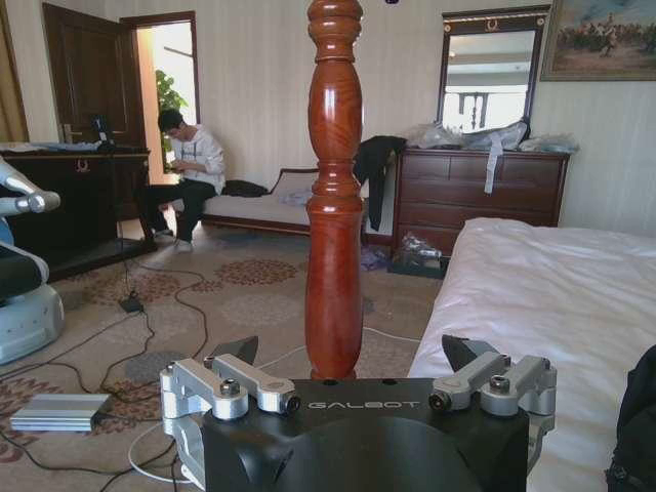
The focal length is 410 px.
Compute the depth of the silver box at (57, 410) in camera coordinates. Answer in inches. Roughly 51.5 in.
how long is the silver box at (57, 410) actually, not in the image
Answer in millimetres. It measures roughly 254 mm.
